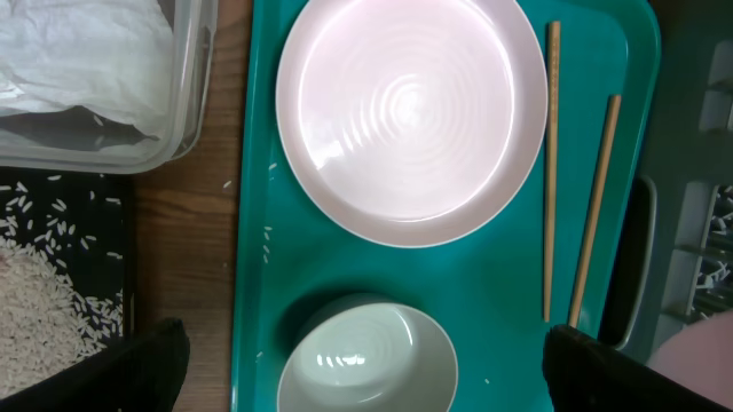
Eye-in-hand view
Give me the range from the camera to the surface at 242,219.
The depth is 23.4 centimeters.
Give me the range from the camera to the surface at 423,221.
The depth is 27.1 centimeters.
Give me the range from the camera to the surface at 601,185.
The depth is 30.6 centimeters.
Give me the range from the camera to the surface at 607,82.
The depth is 29.5 centimeters.
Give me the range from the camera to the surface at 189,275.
The depth is 24.5 centimeters.
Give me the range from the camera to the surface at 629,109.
The depth is 29.8 centimeters.
